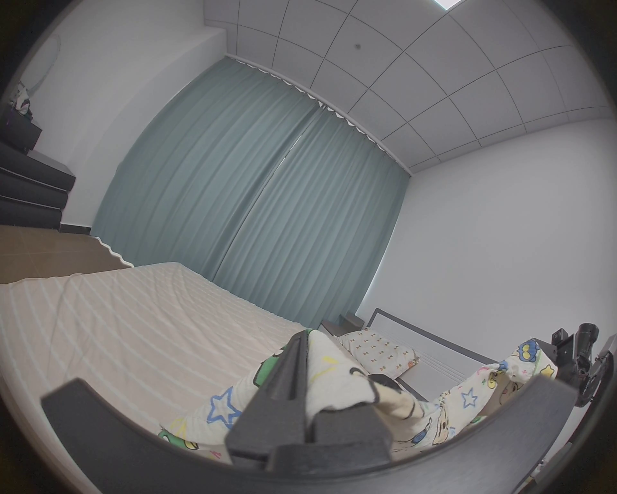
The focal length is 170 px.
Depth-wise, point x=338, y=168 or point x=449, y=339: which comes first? Point x=449, y=339.
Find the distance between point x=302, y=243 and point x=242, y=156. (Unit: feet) Around 3.7ft.
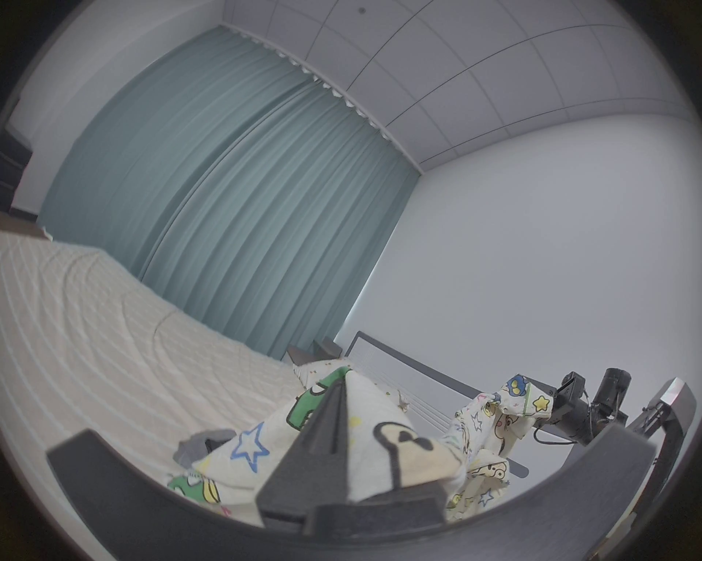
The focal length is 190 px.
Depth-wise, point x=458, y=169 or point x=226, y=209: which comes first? Point x=226, y=209.
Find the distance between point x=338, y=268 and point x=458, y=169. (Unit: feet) Around 5.2ft.
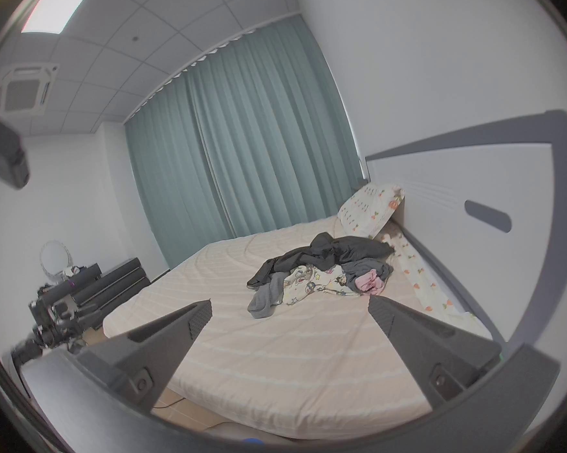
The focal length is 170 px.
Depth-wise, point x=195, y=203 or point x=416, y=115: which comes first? Point x=416, y=115.
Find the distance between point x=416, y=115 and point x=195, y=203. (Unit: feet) Around 7.9ft.
